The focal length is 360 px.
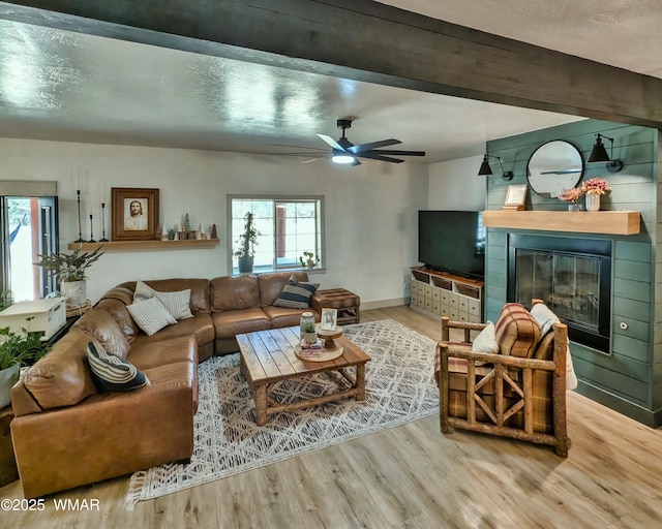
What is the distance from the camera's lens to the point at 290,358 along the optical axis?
3.25 metres

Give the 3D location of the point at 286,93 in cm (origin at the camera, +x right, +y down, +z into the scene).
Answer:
(-34, -129, 271)

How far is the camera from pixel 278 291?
17.0ft

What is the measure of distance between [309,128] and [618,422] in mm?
3877

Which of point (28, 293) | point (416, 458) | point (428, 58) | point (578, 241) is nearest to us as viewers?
point (428, 58)

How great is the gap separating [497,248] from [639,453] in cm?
240

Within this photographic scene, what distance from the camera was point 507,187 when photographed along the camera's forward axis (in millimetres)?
4266

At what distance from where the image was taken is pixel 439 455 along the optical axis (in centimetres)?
258

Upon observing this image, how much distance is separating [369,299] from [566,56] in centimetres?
487

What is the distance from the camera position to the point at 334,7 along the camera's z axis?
1.44 meters

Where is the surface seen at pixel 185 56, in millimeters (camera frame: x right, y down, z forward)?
(-834, -1197, 2066)

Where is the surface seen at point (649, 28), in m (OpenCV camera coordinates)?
(1.55, -1.15, 1.76)

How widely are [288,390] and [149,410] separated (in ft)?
4.65

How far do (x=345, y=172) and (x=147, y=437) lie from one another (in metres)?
4.81

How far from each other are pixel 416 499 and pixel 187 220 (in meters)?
4.34

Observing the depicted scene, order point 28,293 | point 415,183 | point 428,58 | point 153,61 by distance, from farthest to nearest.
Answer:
point 415,183 > point 28,293 > point 153,61 > point 428,58

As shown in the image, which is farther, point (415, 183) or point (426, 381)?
point (415, 183)

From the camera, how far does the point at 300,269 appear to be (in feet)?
19.4

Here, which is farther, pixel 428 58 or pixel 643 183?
pixel 643 183

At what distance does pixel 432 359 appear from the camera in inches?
166

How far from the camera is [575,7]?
1.58m

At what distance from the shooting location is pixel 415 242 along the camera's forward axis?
677 centimetres
